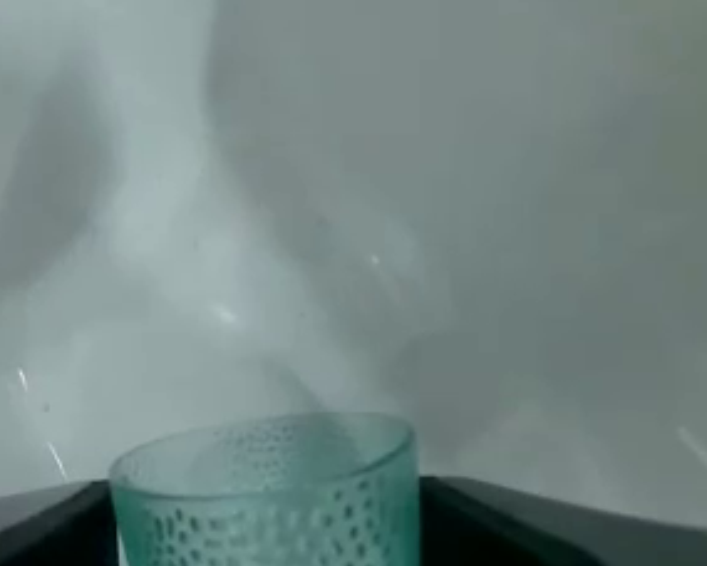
- lens-to-pixel (x=8, y=520) distance: 53 mm
- pixel (x=455, y=177) to pixel (x=581, y=242) dist: 63 mm
- camera-nearest of pixel (x=26, y=552) and pixel (x=388, y=132): Pixel (x=26, y=552)
- depth to pixel (x=455, y=177): 151 mm
- camera-to-pixel (x=554, y=239) distance: 156 mm
- straight-line distance pixel (x=8, y=520) to pixel (x=388, y=132): 176 mm
- pixel (x=452, y=445) observed depth: 164 mm
